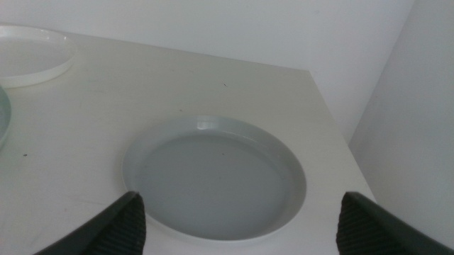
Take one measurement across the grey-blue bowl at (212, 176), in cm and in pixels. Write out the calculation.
True size ≈ 18.5 cm
Edge pixels: (123, 171), (307, 185)
Size in pixels = √((307 − 123)² + (185 − 171)²) = 185 px
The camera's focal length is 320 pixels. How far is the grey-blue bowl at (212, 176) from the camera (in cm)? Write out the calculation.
Distance from the camera = focal length × true size ÷ size in pixels = 320 × 18.5 ÷ 185 = 32.0 cm
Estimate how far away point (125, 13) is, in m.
0.58
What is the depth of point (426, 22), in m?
0.54
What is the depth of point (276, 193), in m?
0.34
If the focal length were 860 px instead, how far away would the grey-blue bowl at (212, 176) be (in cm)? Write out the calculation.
Distance from the camera = focal length × true size ÷ size in pixels = 860 × 18.5 ÷ 185 = 86.0 cm
